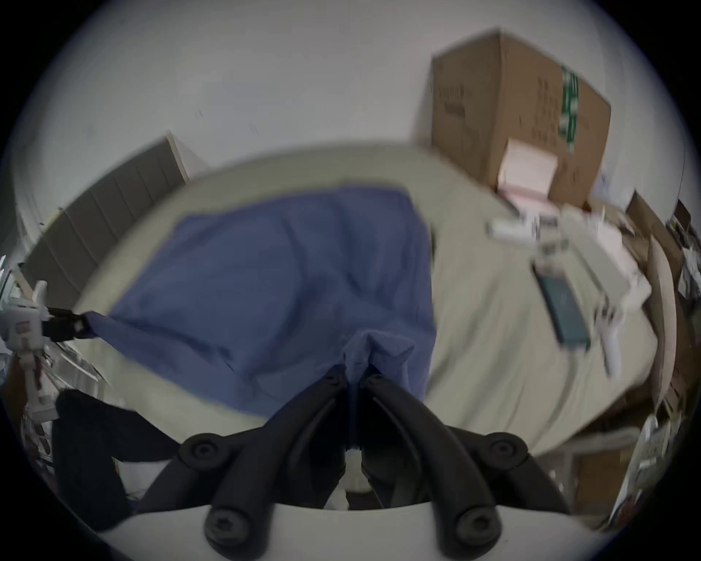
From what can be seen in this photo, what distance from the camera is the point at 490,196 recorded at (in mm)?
426

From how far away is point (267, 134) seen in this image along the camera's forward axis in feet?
2.85

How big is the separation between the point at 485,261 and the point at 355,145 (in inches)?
32.44

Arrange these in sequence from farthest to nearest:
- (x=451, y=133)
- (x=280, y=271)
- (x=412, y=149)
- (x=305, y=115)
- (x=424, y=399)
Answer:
(x=305, y=115)
(x=412, y=149)
(x=451, y=133)
(x=280, y=271)
(x=424, y=399)

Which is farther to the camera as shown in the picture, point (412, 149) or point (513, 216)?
point (412, 149)

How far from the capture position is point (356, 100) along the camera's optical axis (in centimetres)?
75.4

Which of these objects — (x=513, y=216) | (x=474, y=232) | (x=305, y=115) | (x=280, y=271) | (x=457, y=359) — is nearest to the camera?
(x=457, y=359)

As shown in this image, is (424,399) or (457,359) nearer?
(424,399)

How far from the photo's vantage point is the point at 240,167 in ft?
2.72

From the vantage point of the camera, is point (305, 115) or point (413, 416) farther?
point (305, 115)

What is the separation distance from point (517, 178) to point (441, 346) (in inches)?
23.16

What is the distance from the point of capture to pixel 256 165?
0.78 m

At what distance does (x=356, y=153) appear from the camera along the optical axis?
0.71 metres

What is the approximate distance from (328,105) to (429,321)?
3.540 ft

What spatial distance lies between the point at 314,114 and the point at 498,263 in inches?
41.16

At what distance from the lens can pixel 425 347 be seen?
185 mm

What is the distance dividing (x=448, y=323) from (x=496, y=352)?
6.6 centimetres

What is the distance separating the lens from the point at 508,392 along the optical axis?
149 millimetres

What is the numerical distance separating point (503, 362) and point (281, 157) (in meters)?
1.03

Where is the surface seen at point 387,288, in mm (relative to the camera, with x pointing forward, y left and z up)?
(224, -41, -8)

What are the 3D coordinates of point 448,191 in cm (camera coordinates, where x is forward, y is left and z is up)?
(43.6, -23.6, 21.6)

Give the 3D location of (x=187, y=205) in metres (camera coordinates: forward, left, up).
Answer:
(0.591, 0.612, 0.282)

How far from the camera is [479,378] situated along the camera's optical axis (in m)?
0.17
